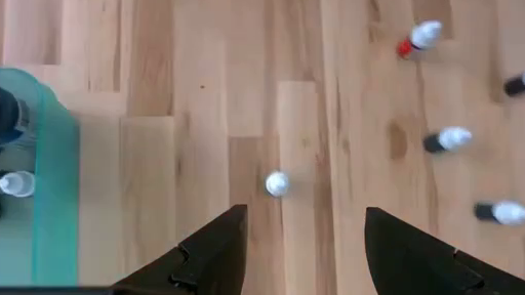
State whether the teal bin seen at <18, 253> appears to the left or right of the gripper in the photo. left
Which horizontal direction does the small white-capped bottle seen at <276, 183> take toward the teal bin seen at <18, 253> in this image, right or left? left
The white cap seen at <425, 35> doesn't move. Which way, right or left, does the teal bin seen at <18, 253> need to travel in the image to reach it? right
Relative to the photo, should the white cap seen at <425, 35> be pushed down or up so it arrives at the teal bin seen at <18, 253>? down
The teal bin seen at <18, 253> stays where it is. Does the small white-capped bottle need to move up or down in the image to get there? down
